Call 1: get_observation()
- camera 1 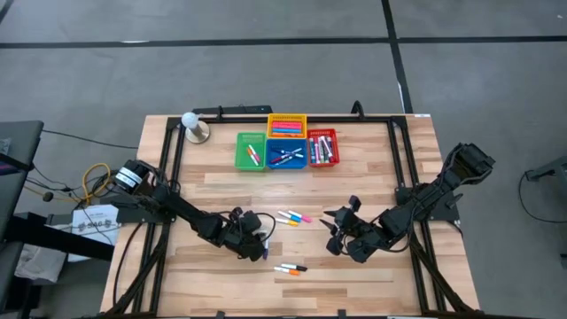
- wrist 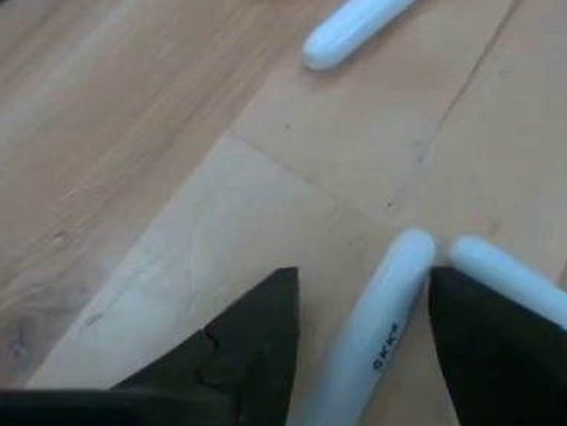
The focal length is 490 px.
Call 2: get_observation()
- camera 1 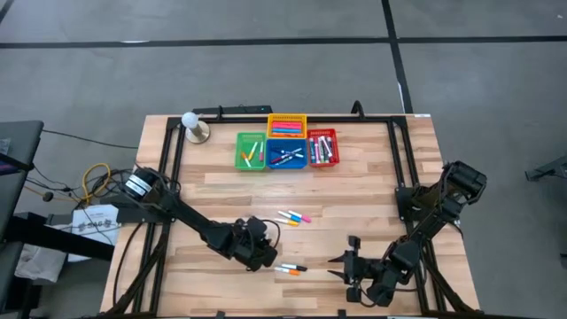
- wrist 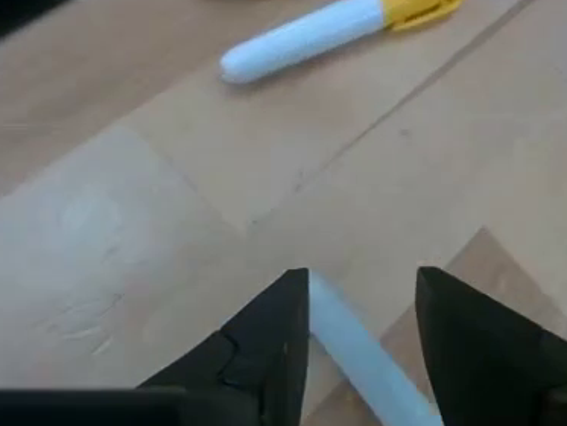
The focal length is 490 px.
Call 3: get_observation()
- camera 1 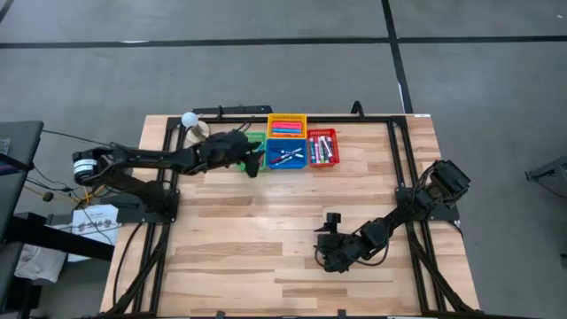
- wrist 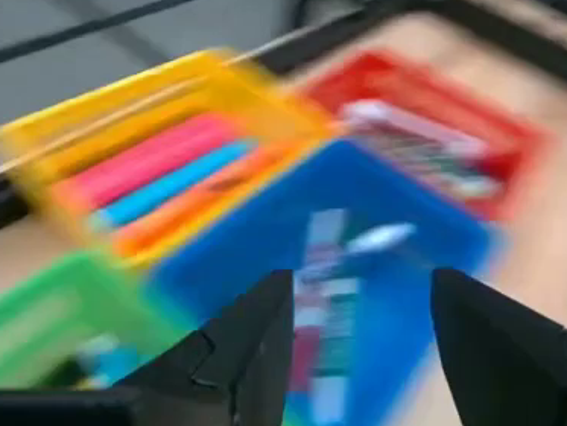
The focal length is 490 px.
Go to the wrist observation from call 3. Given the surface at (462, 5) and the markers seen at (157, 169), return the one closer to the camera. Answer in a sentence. Checking the surface at (462, 5) against the markers seen at (157, 169), the one with less depth is the markers seen at (157, 169).
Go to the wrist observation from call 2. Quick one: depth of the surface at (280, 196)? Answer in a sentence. The image puts the surface at (280, 196) at a depth of 0.130 m.
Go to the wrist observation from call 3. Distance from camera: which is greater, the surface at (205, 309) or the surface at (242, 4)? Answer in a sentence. As for the surface at (205, 309) and the surface at (242, 4), the farther away is the surface at (242, 4).
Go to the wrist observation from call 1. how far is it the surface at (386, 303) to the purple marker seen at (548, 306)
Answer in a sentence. The vector from the surface at (386, 303) to the purple marker seen at (548, 306) has a length of 0.028 m.
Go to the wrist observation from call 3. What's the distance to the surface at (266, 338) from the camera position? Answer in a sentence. The camera is separated from the surface at (266, 338) by 0.076 m.
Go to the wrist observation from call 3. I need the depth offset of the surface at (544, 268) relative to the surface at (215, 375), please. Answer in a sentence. From the camera, the surface at (544, 268) is more distant than the surface at (215, 375) by 0.267 m.
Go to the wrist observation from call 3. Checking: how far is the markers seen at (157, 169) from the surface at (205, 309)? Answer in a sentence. The straight-line distance between the markers seen at (157, 169) and the surface at (205, 309) is 0.095 m.
